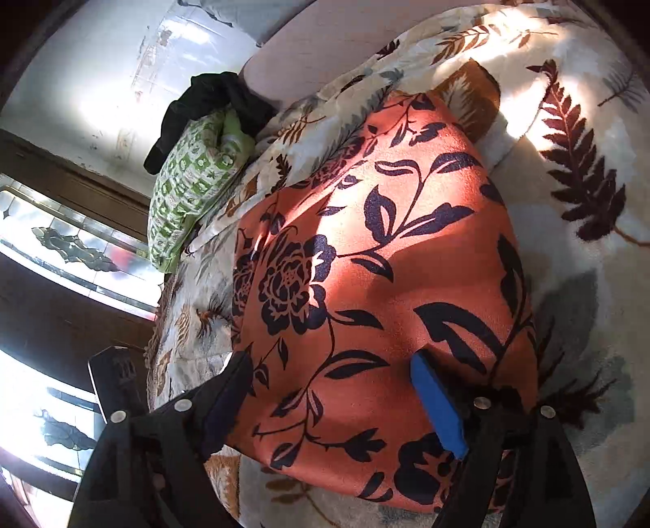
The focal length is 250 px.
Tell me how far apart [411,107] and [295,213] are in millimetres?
127

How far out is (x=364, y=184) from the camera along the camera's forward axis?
146mm

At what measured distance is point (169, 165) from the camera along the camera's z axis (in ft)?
1.571

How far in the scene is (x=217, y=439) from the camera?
0.066 metres

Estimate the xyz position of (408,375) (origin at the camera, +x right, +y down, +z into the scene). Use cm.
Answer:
(3.5, 3.9, 10.0)

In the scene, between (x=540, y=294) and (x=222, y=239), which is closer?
(x=540, y=294)

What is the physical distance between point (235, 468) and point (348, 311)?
224mm

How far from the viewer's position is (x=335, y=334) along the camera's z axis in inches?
5.06

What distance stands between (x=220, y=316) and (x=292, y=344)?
9.16 inches

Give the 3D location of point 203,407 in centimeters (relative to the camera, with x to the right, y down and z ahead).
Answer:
(-4.1, 3.9, 6.7)

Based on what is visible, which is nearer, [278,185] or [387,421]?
[387,421]

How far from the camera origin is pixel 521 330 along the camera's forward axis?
71 mm

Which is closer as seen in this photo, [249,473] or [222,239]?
[249,473]

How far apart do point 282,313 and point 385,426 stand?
9.7cm

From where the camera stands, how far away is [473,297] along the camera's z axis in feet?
0.279

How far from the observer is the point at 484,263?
0.278ft

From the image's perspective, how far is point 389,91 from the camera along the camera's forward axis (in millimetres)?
244

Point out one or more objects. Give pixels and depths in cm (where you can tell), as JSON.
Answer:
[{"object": "garment", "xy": [365, 264], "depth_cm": 12.6}, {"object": "dark cloth", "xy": [211, 106], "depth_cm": 45.8}, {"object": "window", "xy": [61, 252]}]
